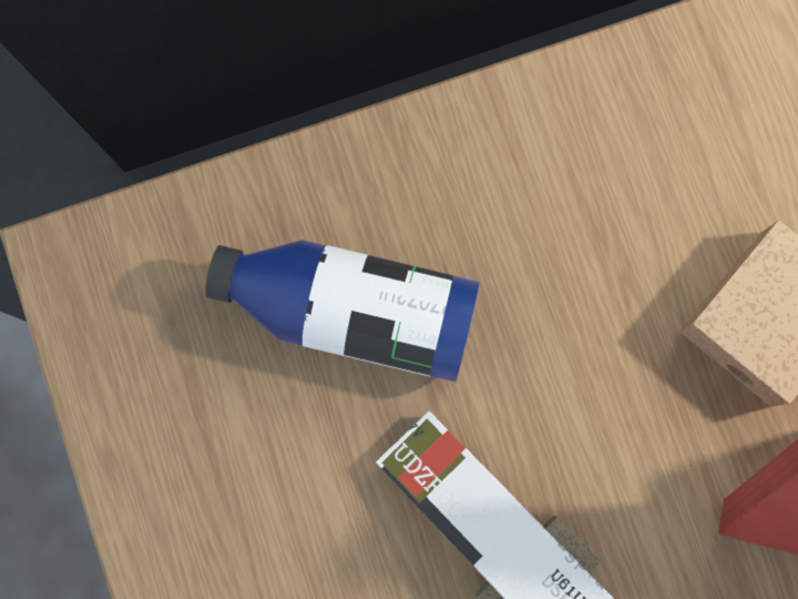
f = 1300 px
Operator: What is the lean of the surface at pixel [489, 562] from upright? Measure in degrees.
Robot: 76
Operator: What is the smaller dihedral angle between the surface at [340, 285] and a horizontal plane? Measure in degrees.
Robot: 11
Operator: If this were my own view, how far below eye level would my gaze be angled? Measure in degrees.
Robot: 82
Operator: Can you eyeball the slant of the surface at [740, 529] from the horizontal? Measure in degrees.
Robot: 75
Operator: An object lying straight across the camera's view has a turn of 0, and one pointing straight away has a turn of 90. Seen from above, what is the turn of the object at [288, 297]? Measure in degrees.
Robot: 14
